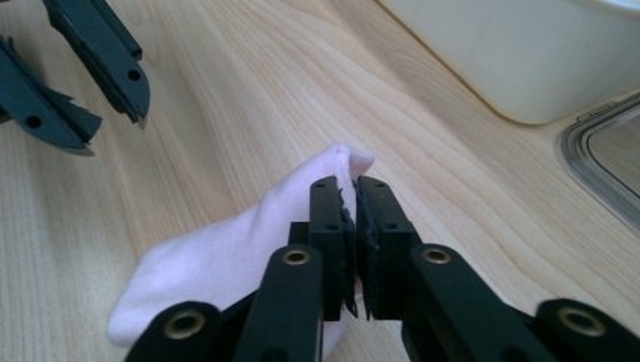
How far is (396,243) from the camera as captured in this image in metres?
0.064

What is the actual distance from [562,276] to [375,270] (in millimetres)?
132

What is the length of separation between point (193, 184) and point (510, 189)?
0.163 meters

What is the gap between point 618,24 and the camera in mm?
139

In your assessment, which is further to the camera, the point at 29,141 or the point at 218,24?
the point at 218,24

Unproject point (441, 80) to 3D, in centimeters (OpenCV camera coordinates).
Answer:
(8.2, -6.8, 22.1)

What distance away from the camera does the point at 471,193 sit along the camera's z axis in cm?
17.0

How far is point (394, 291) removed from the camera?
2.63 inches

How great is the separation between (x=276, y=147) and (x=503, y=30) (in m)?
0.138

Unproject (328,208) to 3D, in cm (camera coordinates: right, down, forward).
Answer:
(0.2, 0.6, 7.3)

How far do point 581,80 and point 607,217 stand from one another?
0.238 feet

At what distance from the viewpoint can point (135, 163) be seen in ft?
0.526

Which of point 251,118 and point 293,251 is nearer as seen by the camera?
point 293,251

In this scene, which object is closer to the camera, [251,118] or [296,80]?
[251,118]

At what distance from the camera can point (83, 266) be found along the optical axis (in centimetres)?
13.0

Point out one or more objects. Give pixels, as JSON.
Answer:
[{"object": "sock", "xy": [227, 257]}]

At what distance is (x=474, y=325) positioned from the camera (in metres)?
0.047

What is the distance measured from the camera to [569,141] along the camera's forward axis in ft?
0.640
